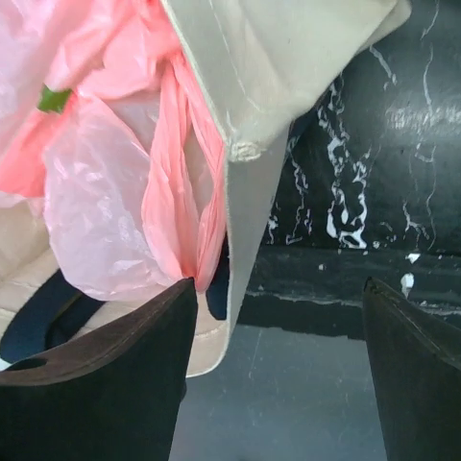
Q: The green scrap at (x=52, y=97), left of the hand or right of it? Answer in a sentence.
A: With the gripper as reference, the green scrap at (x=52, y=97) sits to the left.
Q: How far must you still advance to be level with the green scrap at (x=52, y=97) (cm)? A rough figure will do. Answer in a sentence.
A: In the gripper's forward direction, the gap from the tips to the green scrap at (x=52, y=97) measures 10 cm.
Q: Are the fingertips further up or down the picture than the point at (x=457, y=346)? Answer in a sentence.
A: In the picture, the fingertips appear further up.
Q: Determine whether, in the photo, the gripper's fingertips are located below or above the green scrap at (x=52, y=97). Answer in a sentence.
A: In the photo, the gripper's fingertips are below the green scrap at (x=52, y=97).
